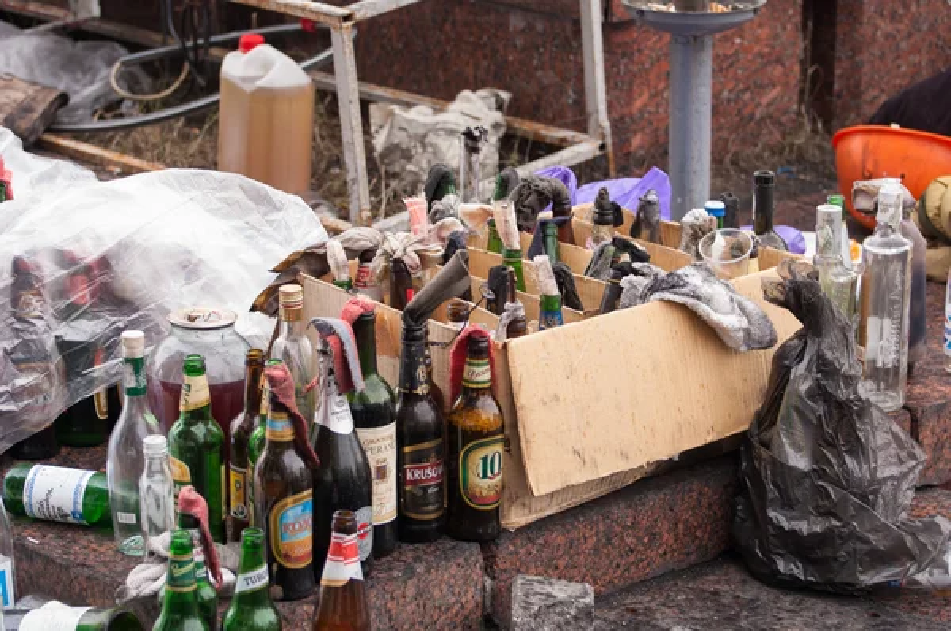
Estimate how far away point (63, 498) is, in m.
3.16
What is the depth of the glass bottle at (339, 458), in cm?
276.4
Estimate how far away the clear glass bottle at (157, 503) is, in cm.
286.5
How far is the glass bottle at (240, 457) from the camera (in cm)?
294.3
